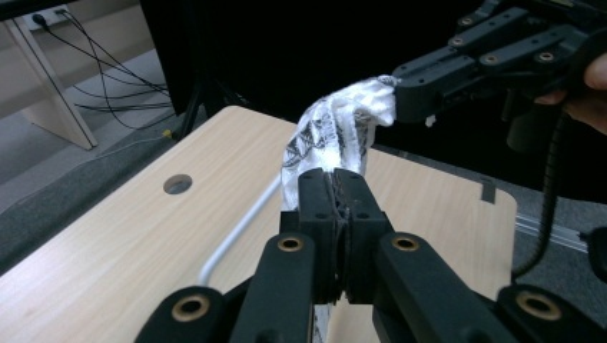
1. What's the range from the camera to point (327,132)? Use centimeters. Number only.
13.7
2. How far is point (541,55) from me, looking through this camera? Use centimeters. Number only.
14.7
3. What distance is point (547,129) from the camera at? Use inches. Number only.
8.2
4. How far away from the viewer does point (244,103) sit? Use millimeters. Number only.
1584
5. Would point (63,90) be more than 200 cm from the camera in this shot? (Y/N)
N
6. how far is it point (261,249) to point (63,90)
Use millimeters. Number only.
1501
